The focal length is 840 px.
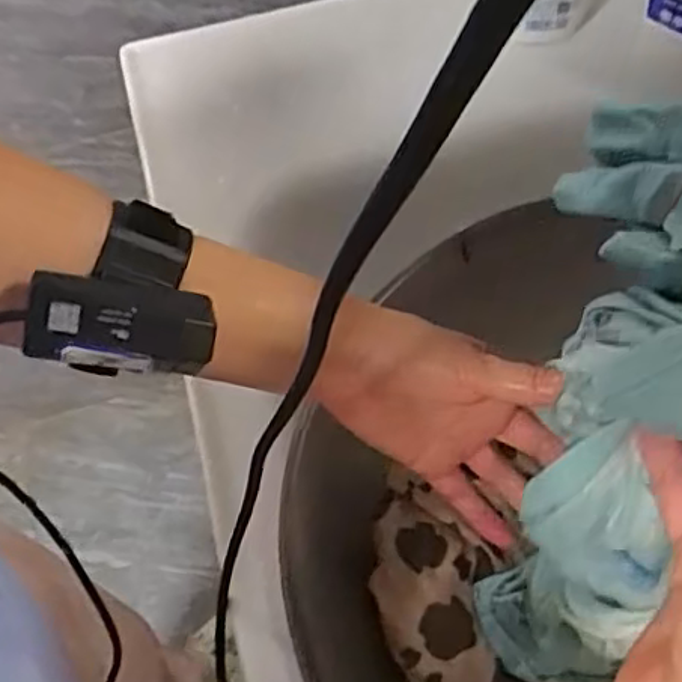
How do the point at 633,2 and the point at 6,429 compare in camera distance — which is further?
the point at 6,429

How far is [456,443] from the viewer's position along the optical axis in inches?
16.80

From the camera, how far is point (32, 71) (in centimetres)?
90.6

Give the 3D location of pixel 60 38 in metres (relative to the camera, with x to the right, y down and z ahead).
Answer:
(-0.294, -0.318, 0.881)

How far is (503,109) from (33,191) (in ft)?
1.534

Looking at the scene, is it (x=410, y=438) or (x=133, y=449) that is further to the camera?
(x=133, y=449)

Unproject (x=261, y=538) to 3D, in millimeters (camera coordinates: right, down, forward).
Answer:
(-43, 107, 457)

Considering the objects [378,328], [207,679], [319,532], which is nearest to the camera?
[378,328]

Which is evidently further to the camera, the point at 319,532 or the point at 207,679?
the point at 207,679

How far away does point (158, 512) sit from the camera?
4.551 ft

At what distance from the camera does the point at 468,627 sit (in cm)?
48.5

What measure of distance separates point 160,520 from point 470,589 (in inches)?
38.17

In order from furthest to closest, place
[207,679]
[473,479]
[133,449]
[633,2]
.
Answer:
[133,449] > [207,679] > [633,2] > [473,479]

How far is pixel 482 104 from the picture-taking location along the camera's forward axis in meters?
0.711

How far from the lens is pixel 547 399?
0.376m

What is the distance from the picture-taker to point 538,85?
679 millimetres

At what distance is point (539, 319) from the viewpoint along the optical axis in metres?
0.511

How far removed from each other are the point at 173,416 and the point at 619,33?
1.029 m

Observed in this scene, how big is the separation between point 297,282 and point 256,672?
0.711 feet

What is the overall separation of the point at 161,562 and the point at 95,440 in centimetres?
26.3

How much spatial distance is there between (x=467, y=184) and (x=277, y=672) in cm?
45.9

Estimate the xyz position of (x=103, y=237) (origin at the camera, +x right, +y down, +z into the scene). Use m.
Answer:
(-0.099, -0.043, 0.352)

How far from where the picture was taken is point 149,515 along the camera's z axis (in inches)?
54.57
